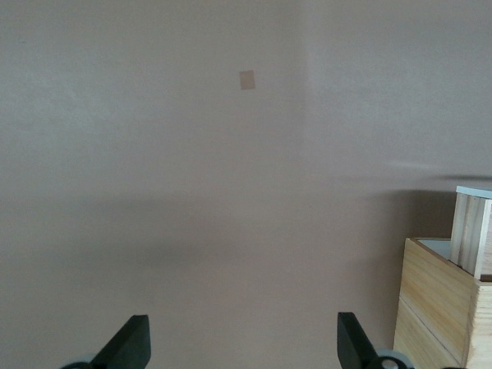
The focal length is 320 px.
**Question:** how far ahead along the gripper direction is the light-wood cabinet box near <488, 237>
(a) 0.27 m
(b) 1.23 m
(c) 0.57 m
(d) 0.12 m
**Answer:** (a)

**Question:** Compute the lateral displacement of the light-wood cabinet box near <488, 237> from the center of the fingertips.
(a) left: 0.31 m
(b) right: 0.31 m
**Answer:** (b)

